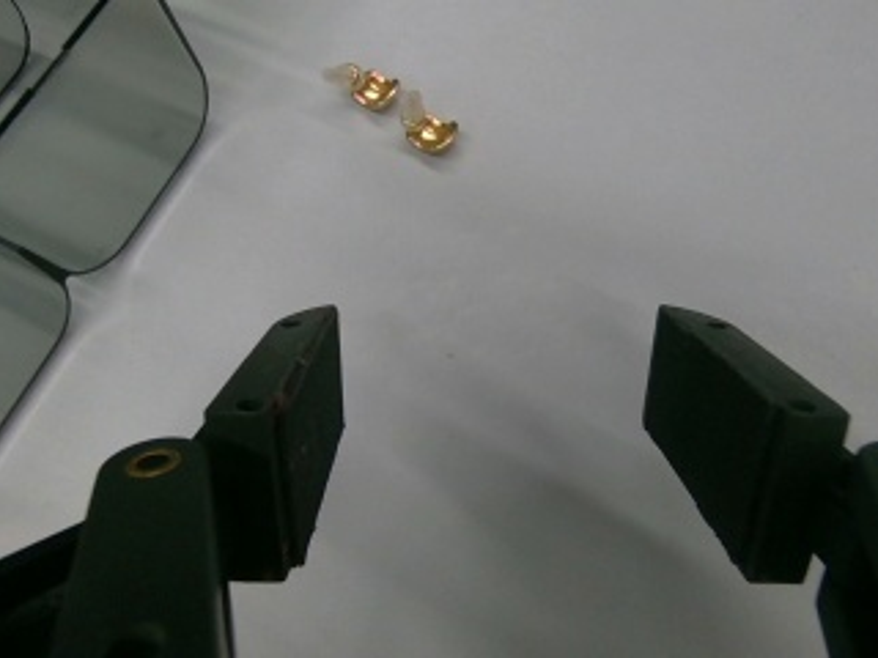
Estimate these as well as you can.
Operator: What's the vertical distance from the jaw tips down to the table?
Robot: 2.0 cm
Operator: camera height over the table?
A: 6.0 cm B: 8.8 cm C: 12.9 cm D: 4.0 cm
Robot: C
